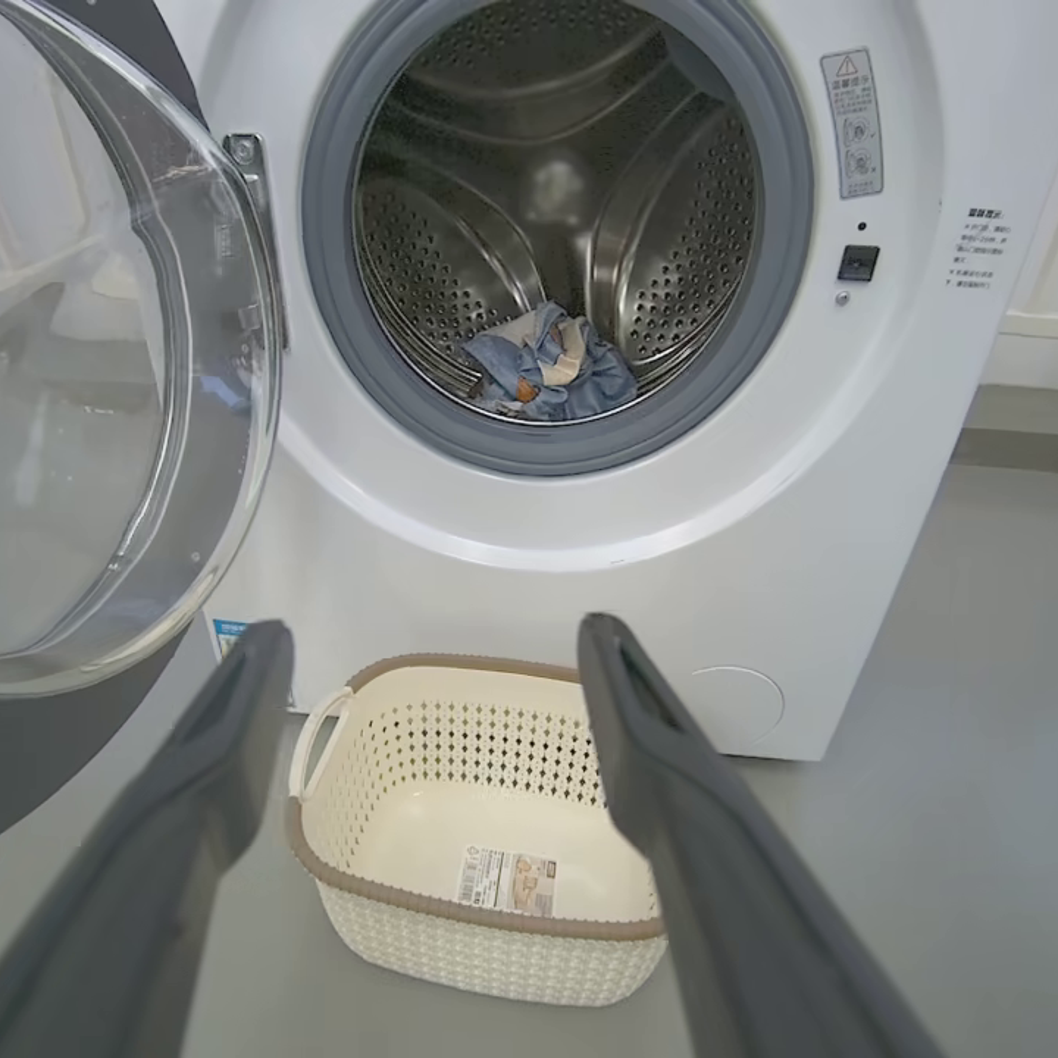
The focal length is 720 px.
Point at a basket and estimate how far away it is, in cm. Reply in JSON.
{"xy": [479, 872], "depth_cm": 55.4}
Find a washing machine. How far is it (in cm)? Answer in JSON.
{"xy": [688, 512], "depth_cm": 52.5}
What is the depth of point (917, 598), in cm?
84.8
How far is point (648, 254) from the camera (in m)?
0.662
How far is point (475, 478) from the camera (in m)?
0.540
